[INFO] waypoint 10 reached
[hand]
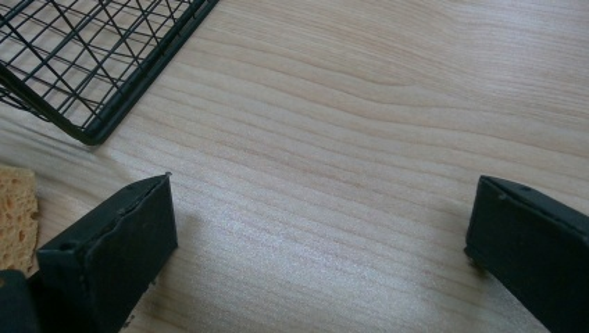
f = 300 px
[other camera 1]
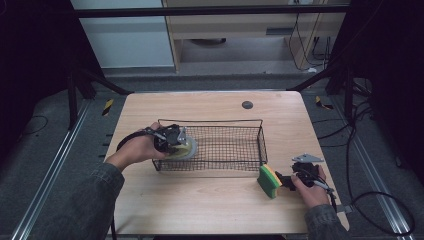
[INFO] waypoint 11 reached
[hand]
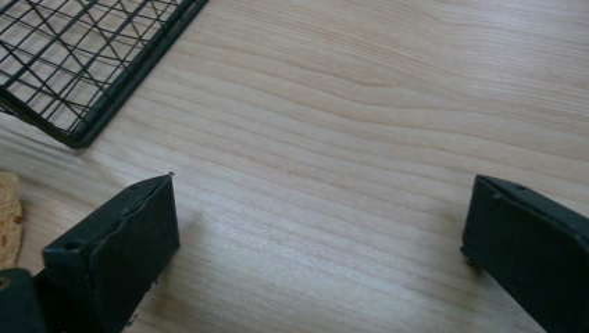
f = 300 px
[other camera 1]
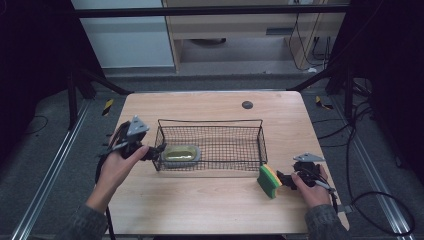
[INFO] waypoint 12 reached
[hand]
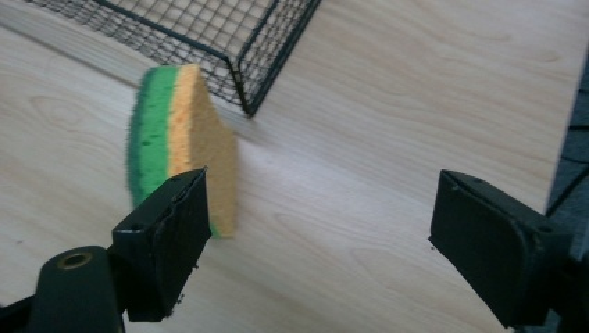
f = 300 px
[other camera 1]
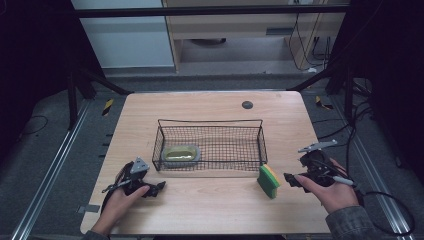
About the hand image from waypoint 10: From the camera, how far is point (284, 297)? about 3.5 inches
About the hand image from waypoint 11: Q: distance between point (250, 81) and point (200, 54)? about 1.1 inches
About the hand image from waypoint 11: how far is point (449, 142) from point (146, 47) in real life about 5.1 inches
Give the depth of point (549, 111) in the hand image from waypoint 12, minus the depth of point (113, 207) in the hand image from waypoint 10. 6.9 inches
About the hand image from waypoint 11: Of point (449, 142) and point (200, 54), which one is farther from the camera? point (200, 54)
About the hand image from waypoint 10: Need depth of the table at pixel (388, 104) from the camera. about 4.7 inches
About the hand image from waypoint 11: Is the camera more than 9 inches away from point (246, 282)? no
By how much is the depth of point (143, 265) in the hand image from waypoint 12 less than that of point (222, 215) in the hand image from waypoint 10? 1.3 inches
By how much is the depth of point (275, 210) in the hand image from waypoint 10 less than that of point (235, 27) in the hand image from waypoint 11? 1.6 inches
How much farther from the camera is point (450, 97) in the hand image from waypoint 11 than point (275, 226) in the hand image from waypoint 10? 0.9 inches
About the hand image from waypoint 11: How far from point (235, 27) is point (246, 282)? about 4.4 inches
